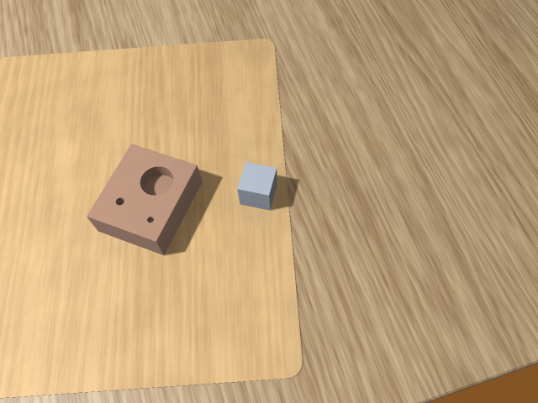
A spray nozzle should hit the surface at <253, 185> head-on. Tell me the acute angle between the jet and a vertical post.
0°
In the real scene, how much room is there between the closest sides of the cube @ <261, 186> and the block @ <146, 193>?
2.1 inches
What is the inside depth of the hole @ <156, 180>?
0.8 inches
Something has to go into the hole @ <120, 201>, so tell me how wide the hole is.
0.4 inches
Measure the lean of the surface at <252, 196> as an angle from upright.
1°
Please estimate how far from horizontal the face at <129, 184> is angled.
0°
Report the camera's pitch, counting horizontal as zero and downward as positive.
62°
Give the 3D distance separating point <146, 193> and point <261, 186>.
5.0 inches
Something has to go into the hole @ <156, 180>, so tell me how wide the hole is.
1.5 inches
